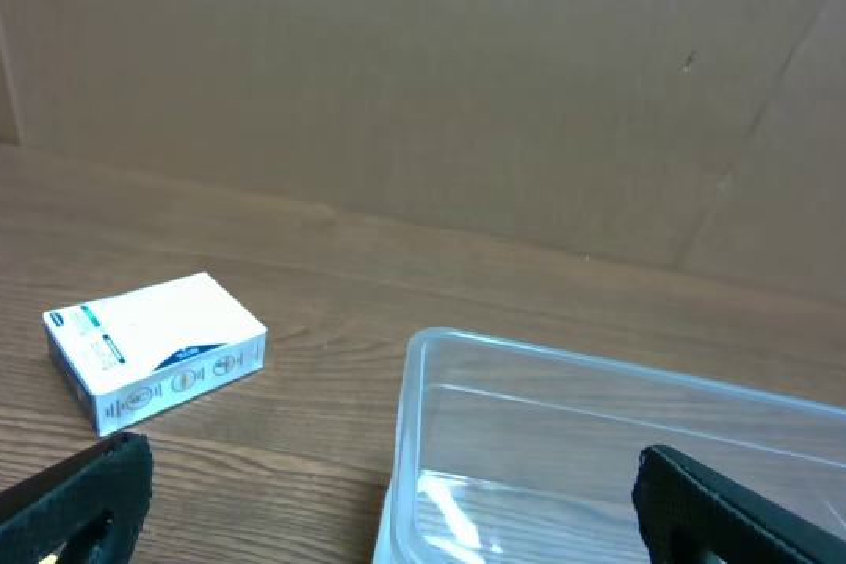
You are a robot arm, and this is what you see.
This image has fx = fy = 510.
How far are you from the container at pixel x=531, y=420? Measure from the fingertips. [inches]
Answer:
8.1 inches
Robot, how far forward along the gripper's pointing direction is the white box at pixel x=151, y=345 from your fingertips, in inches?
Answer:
7.1 inches
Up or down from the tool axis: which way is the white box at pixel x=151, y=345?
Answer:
Down
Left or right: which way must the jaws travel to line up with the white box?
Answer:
Left
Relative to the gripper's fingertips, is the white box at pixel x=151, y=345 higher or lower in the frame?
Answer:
Higher
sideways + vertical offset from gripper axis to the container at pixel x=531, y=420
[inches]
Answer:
3.1 inches to the right and 4.7 inches down
